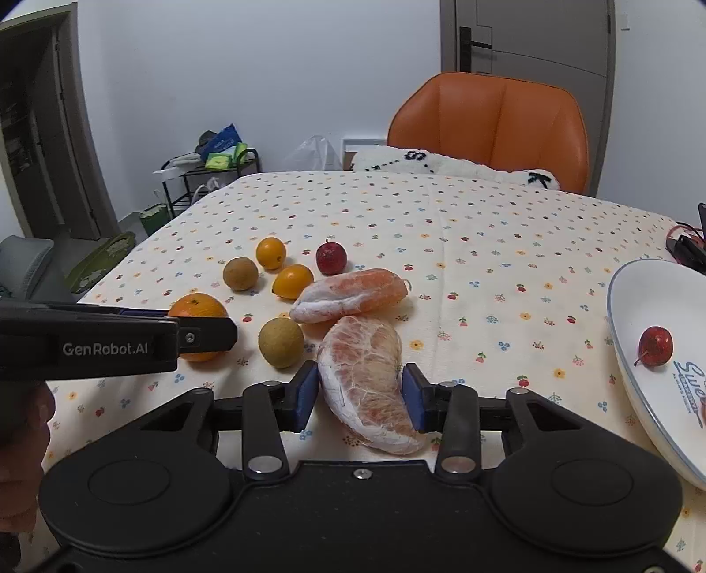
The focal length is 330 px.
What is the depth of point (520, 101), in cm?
59.4
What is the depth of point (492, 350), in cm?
18.3
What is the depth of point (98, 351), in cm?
7.8
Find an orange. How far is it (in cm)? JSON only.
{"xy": [197, 303], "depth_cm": 17.7}
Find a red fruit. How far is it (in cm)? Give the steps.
Location: (332, 257)
Endpoints: (316, 259), (346, 254)
Size in pixels = √((346 − 316)² + (259 − 254)²) = 30 px
True size ≈ 2.3 cm
Depth = focal length × true size / size in pixels = 330 × 2.3 / 30 = 25.3 cm
